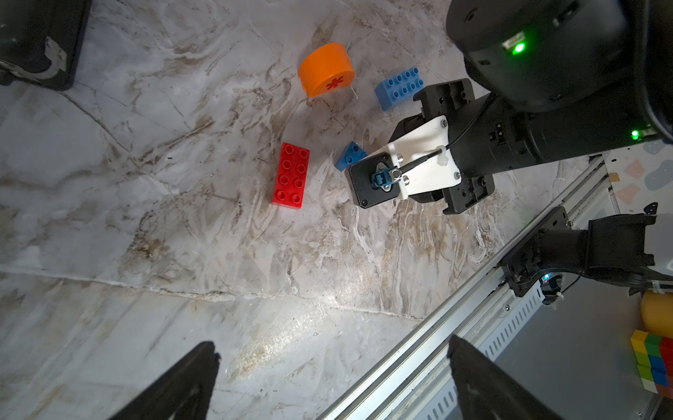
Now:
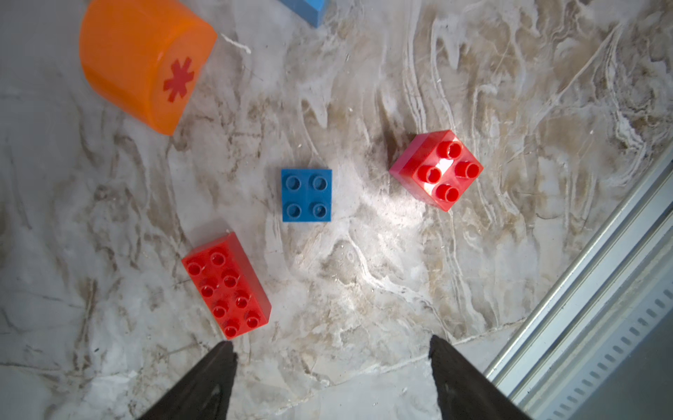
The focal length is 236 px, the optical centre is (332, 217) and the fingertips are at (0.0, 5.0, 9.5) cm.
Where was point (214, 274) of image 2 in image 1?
[296, 159]
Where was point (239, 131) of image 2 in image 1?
[336, 118]
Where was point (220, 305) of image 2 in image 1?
[287, 176]
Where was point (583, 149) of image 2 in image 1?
[463, 233]
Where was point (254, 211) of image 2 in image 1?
[321, 154]
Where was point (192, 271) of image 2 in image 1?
[287, 149]
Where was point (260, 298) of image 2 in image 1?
[302, 194]
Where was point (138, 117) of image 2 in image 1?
[303, 82]
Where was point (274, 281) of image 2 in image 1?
[308, 196]
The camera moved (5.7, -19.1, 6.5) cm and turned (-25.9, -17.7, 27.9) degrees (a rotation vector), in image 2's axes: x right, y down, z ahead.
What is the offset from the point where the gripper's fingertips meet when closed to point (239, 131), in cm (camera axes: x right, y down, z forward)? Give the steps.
Same point in image 1: (336, 118)
Lens distortion: small
Corrected for the turn = (336, 118) rotated by (25.9, 17.7, -27.9) degrees = (324, -57)
Disparity in y = -57 - 131 = -188 px
Pixels from centre = -57 - 217 = -274 px
Depth = (focal length × move down - pixels from centre × move ahead) / disparity = (236 × (-19.1) - (-274) × 6.5) / (-188) = (-4507.6 - (-1781)) / (-188) = -2726.6 / (-188) = 14.5 cm
Right of the camera ≈ -5.7 cm
Down from the camera ≈ -5.0 cm
Offset = (right, down, depth) - fingertips = (-5.7, -5.0, 14.5) - (0.0, 5.0, 9.5) = (-5.7, -10.0, 5.0) cm
Between the fingers? no
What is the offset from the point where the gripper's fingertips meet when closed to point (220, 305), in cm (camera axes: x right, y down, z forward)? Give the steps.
Same point in image 1: (287, 176)
Lens distortion: small
Corrected for the turn = (287, 176) rotated by (25.9, 17.7, -27.9) degrees = (312, 68)
Disparity in y = 68 - 305 = -237 px
Pixels from centre = 68 - 217 = -149 px
Depth = (focal length × move down - pixels from centre × move ahead) / disparity = (236 × (-19.1) - (-149) × 6.5) / (-237) = (-4507.6 - (-968.5)) / (-237) = -3539.1 / (-237) = 14.9 cm
Right of the camera ≈ -7.1 cm
Down from the camera ≈ 5.1 cm
Offset = (right, down, depth) - fingertips = (-7.1, 5.1, 14.9) - (0.0, 5.0, 9.5) = (-7.1, 0.1, 5.4) cm
Between the fingers? no
